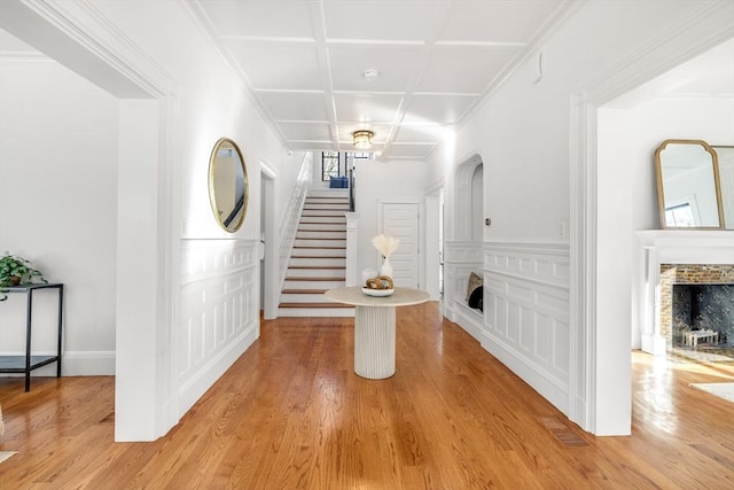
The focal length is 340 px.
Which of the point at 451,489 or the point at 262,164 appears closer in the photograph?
the point at 451,489

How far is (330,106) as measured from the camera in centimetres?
389

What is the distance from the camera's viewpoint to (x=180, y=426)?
2.20 metres

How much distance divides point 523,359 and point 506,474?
1407mm

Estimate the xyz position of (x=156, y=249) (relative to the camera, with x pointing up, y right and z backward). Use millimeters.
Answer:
(-28, -1262, -2053)

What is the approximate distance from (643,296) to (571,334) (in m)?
2.19

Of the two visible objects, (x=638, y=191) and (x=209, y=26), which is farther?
(x=638, y=191)

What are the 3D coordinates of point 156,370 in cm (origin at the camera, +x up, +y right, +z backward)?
(-75, -126, -205)

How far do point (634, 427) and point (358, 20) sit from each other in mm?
3273

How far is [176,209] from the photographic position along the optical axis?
2.20 meters

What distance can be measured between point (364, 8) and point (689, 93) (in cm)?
372

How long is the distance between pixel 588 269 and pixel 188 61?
3.02 meters

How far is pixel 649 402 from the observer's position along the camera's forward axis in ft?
8.36

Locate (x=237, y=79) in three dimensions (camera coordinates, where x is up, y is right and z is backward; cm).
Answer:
(157, -123, -326)

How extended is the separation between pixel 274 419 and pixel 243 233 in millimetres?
2025

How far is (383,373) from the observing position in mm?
2990

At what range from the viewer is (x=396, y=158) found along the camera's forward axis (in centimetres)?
670

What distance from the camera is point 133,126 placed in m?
2.05

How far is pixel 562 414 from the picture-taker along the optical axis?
2369mm

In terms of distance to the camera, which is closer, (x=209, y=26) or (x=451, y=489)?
(x=451, y=489)

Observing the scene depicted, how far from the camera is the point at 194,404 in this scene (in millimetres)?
2492

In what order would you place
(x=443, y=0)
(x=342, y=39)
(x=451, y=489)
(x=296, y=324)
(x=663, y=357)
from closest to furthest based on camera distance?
(x=451, y=489)
(x=443, y=0)
(x=342, y=39)
(x=663, y=357)
(x=296, y=324)

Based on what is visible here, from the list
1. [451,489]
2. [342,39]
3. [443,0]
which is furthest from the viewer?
[342,39]
